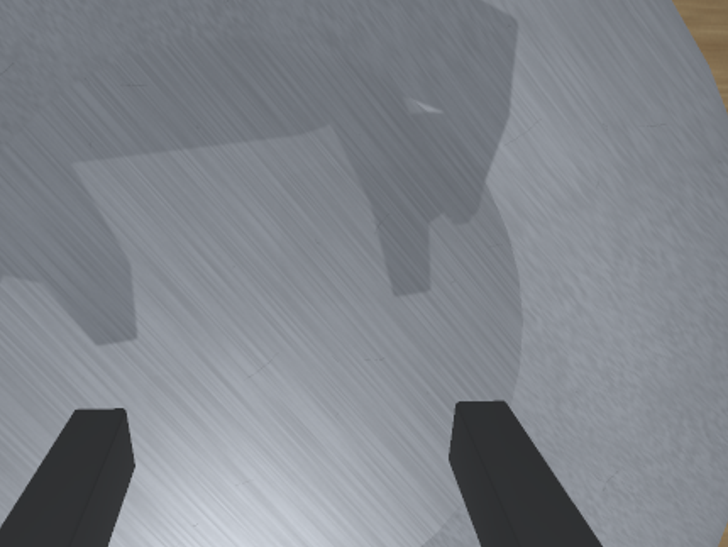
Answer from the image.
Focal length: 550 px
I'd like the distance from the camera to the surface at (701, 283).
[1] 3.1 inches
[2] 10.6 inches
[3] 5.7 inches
3
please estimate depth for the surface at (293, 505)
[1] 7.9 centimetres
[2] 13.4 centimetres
2
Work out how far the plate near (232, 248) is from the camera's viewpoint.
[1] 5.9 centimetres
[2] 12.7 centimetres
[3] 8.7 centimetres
2
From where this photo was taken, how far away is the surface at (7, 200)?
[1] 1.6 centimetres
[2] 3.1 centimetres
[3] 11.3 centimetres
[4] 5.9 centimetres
3
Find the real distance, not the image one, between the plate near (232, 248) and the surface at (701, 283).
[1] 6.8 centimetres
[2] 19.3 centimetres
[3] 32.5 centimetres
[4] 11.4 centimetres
4
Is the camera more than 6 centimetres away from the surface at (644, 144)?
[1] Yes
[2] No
1
